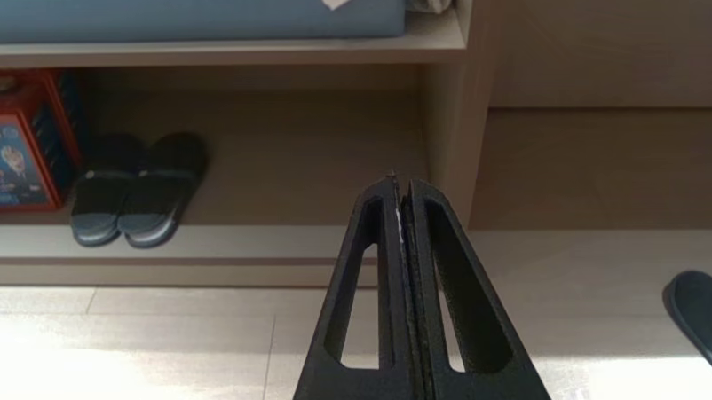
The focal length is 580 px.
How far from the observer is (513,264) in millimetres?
988

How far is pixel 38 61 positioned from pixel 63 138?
345 millimetres

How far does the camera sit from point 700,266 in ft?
3.21

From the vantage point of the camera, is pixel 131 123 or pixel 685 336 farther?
pixel 131 123

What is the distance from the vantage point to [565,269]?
979mm

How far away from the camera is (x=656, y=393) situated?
2.650 ft

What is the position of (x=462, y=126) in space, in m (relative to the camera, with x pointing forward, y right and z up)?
(0.749, 0.138, 0.095)

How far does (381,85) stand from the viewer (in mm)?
1261

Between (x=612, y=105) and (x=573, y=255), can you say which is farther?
(x=612, y=105)

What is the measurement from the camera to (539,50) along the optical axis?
1.24 metres

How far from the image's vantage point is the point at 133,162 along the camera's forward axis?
1036 mm

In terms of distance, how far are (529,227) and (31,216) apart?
87.6 centimetres

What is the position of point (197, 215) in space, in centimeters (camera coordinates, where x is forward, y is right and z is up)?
(98.7, -27.1, -2.6)

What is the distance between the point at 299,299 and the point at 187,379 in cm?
21.4

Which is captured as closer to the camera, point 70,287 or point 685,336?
point 685,336

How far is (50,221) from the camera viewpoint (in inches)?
38.24

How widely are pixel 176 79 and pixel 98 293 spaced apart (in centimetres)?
52.3

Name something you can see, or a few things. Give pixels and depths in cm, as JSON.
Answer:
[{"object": "shoe shelf", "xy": [276, 242], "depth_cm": 93.3}]
